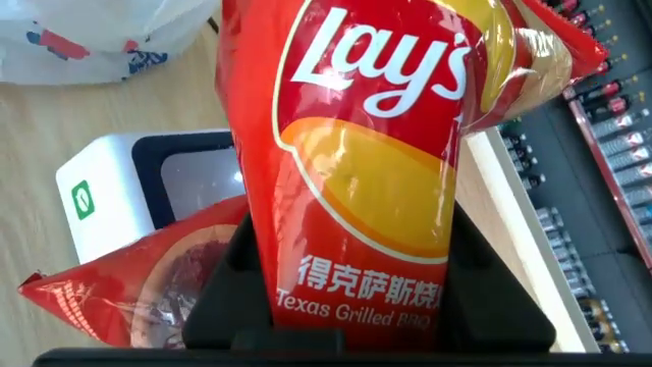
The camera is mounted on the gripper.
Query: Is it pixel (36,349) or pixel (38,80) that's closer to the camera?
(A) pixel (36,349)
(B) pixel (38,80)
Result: (A) pixel (36,349)
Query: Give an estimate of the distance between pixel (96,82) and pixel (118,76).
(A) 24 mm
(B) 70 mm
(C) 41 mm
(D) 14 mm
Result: (D) 14 mm
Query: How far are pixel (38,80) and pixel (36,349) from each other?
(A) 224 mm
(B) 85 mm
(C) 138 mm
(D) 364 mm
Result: (C) 138 mm
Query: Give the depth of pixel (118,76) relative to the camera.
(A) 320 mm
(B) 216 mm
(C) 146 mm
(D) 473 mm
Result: (B) 216 mm
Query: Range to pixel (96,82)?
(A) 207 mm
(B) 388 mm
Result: (A) 207 mm
